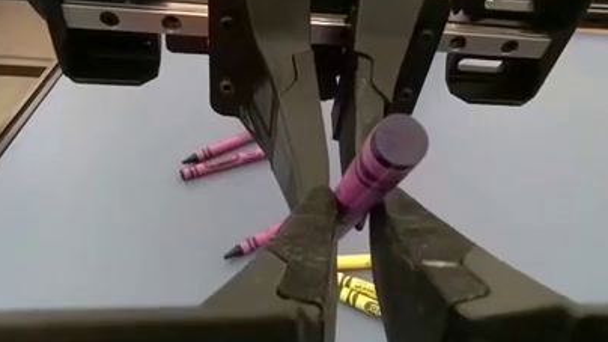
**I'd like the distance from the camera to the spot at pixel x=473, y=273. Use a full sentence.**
In this image, the depth of the spot at pixel x=473, y=273 is roughly 6.7cm.

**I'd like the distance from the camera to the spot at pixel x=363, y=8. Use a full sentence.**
In this image, the depth of the spot at pixel x=363, y=8 is roughly 14.3cm.

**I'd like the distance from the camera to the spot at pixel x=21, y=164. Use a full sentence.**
In this image, the depth of the spot at pixel x=21, y=164 is roughly 39.6cm.

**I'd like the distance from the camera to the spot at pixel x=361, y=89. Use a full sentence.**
In this image, the depth of the spot at pixel x=361, y=89 is roughly 13.8cm.

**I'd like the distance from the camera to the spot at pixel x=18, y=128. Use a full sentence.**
In this image, the depth of the spot at pixel x=18, y=128 is roughly 42.5cm.

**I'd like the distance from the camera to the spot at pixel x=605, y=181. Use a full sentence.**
In this image, the depth of the spot at pixel x=605, y=181 is roughly 38.4cm.

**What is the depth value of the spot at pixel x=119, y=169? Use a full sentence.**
From the lens, the spot at pixel x=119, y=169 is about 39.2cm away.

